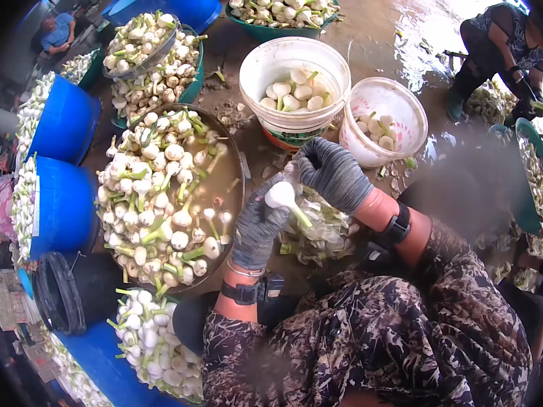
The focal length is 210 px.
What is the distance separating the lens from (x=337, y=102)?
43.2cm

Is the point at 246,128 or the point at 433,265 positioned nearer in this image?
the point at 433,265

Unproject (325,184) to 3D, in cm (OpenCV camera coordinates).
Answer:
(7.3, -2.6, 27.6)

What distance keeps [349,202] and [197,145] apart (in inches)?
20.13

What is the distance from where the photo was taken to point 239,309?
1.004ft

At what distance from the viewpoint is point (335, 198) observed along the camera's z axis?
10.85 inches

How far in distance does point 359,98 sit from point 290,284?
706 millimetres

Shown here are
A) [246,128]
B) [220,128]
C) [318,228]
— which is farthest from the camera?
[246,128]

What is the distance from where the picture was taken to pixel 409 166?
681 millimetres

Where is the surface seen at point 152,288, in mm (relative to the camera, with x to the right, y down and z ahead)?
(-416, 289, 593)

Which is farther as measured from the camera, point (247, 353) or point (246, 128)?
point (246, 128)

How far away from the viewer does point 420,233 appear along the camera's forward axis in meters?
0.247

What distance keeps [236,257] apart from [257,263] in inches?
1.33

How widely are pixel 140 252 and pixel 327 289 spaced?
52.5 centimetres

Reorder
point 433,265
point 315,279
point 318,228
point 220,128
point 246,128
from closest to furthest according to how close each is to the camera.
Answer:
point 433,265, point 315,279, point 220,128, point 318,228, point 246,128

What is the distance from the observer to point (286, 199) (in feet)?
0.984

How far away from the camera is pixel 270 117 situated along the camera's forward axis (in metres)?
0.471

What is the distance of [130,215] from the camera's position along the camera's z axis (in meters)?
0.503

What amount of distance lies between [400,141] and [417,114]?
143 millimetres

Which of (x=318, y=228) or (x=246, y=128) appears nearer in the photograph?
(x=318, y=228)

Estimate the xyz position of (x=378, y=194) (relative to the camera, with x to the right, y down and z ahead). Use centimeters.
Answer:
(15.4, -1.4, 27.3)

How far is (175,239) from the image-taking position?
56.0 centimetres

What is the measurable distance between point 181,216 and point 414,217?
0.564 metres
